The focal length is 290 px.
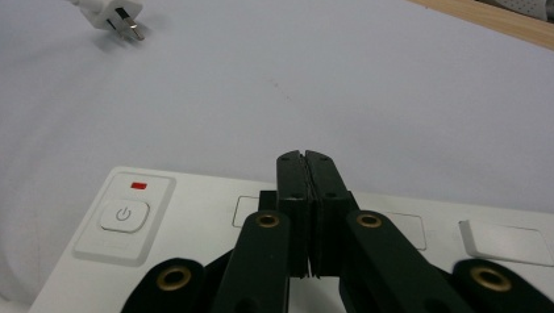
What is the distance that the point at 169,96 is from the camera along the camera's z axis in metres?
0.194

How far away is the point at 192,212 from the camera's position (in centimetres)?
11.5

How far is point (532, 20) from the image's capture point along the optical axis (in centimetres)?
28.5

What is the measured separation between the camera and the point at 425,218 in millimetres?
112

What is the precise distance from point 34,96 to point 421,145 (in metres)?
0.256

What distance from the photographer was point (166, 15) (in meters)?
0.262

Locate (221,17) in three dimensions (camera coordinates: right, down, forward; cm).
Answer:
(-5.0, -12.6, 25.8)

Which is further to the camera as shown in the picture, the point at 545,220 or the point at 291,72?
the point at 291,72

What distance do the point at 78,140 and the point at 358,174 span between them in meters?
0.166

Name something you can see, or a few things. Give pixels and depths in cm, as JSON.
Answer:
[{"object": "plug", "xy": [117, 13], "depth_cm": 21.5}, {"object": "power button", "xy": [123, 215], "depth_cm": 11.3}]

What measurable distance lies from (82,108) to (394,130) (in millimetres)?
201

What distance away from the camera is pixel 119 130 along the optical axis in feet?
0.577

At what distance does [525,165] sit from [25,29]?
0.388m

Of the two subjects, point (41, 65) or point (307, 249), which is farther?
point (41, 65)

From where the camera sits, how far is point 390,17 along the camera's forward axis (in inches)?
9.97

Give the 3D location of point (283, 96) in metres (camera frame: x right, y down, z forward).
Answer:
(0.004, -0.040, 0.192)

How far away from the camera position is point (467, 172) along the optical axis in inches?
6.03

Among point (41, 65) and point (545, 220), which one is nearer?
point (545, 220)
